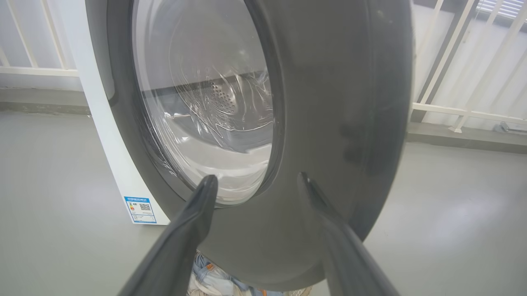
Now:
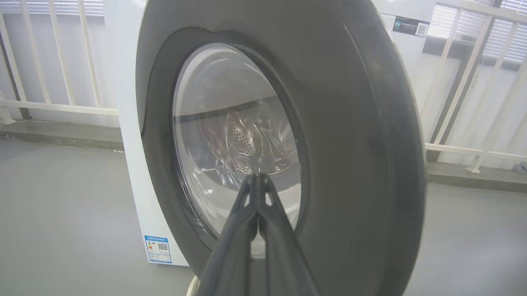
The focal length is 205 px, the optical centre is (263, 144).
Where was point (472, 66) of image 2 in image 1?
[465, 20]
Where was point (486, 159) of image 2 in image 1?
[468, 119]
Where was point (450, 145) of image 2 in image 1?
[436, 104]
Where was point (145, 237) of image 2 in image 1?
[126, 198]
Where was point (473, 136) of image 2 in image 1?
[458, 95]
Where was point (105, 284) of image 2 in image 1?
[88, 247]
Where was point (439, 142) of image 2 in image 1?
[426, 101]
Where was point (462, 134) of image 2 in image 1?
[448, 93]
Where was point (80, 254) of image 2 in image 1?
[59, 220]
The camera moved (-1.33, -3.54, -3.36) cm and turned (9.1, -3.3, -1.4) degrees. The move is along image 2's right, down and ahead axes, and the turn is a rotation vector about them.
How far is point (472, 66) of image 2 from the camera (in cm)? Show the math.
Same point in image 1: (465, 20)
Lens distortion: too large to triangulate
Depth by eye ~ 109.6 cm
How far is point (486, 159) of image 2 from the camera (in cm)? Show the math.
Same point in image 1: (468, 119)
Lens distortion: too large to triangulate
Depth by eye ~ 130.6 cm
